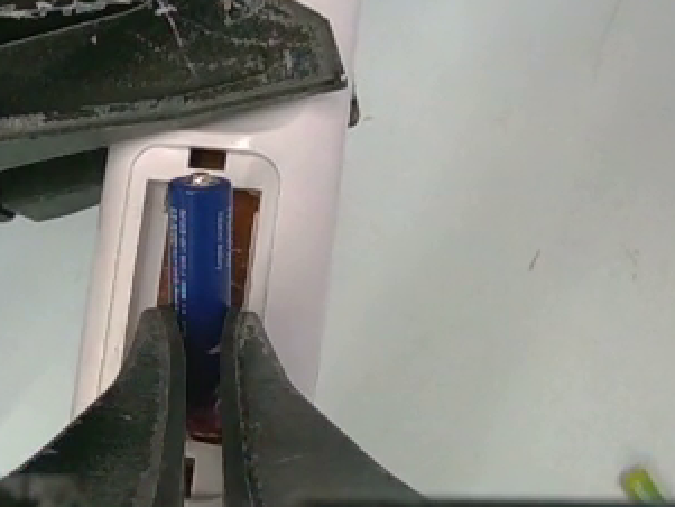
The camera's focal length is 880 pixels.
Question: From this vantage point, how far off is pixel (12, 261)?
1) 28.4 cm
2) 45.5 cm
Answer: 2

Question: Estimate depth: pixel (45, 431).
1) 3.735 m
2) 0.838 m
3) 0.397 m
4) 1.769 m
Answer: 3

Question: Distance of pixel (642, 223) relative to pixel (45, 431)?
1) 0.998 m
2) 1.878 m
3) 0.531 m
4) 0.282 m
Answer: 4

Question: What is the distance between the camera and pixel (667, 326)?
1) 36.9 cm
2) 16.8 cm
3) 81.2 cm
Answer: 1

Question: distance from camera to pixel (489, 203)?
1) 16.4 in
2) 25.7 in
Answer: 1

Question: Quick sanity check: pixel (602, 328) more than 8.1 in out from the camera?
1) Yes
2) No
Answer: 1

